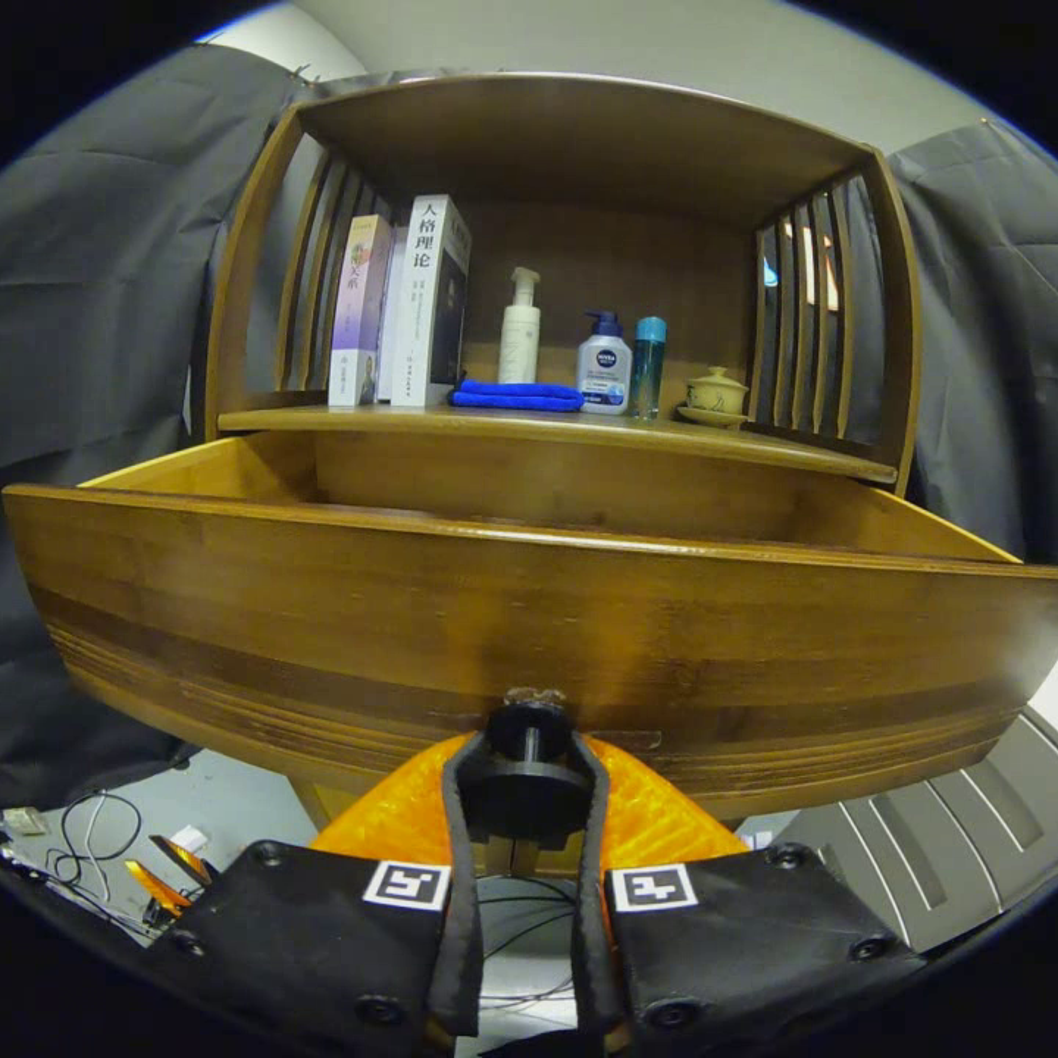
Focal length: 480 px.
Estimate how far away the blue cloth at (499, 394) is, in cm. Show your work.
Physical size: about 13.4 cm
Edge pixels: (451, 392), (582, 399)
Size in the image = sqrt((582 - 451)^2 + (399 - 392)^2) = 131 px
Distance = focal length * physical size / size in the image = 480 * 13.4 / 131 = 49.1 cm
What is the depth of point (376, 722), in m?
0.150
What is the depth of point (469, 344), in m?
0.591
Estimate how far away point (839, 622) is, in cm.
13.3
